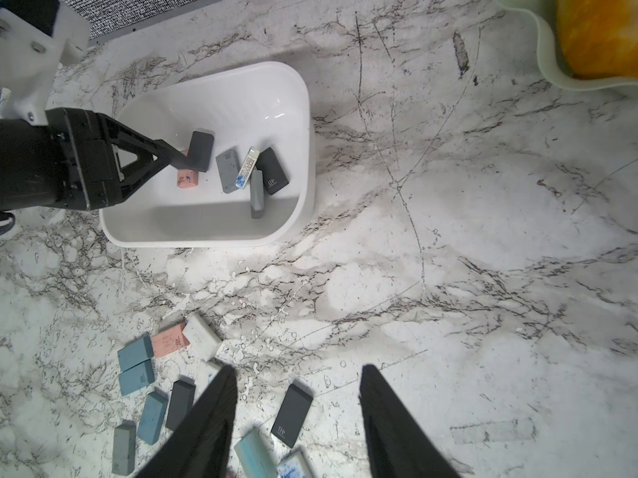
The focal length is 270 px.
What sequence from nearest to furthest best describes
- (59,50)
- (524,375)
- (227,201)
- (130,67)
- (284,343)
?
(59,50)
(524,375)
(284,343)
(227,201)
(130,67)

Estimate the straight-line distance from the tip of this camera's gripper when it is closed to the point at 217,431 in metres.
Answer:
0.031

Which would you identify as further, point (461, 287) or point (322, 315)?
point (322, 315)

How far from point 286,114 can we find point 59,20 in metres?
0.196

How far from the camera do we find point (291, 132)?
0.989ft

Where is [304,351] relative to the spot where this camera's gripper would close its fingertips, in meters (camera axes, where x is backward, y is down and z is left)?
(-0.176, 0.057, 0.009)

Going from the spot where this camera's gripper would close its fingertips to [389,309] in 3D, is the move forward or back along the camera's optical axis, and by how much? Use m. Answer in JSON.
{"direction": "forward", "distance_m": 0.161}

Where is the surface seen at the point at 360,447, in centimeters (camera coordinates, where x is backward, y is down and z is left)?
(-24.9, 17.5, -3.6)

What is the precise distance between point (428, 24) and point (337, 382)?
0.348 meters

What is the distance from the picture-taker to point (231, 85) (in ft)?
0.885

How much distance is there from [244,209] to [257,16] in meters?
0.244

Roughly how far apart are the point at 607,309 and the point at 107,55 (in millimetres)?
691

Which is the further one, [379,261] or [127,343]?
[127,343]

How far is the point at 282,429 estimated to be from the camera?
25.9 cm

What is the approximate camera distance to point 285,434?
0.257 meters

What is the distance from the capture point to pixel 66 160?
178mm

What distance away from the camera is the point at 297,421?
0.846ft

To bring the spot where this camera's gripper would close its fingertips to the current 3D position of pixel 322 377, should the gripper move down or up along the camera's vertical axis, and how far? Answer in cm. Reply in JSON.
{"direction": "down", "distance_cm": 7.7}

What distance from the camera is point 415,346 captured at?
0.248 metres

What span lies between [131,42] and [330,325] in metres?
0.509

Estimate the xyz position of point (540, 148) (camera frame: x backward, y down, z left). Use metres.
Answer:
(-0.242, -0.072, -0.188)

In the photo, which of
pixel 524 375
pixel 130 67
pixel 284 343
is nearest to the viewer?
pixel 524 375

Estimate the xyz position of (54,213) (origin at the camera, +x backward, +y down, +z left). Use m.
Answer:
(-0.403, -0.038, 0.430)

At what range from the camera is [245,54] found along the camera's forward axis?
1.115 ft

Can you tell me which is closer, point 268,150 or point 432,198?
point 432,198

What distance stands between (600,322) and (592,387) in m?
0.044

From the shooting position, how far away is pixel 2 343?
396 millimetres
